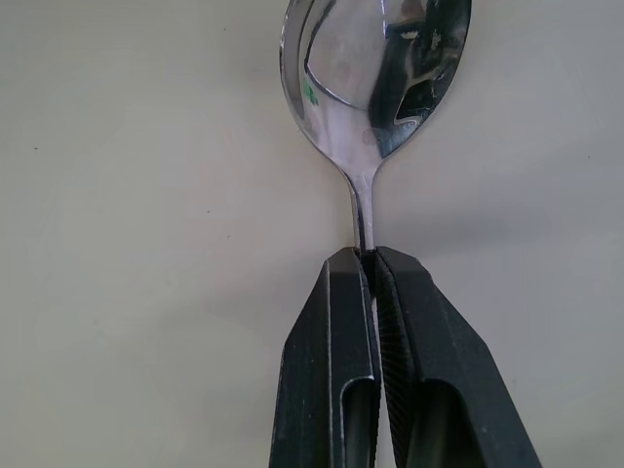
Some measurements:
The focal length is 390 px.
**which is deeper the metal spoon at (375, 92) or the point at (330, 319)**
the metal spoon at (375, 92)

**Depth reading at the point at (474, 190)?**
approx. 10.6 centimeters

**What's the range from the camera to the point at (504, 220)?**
approx. 10.9 centimeters

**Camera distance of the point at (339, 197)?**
approx. 10.3 centimeters

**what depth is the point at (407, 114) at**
approx. 9.5 centimeters

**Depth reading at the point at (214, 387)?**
approx. 10.9 centimeters

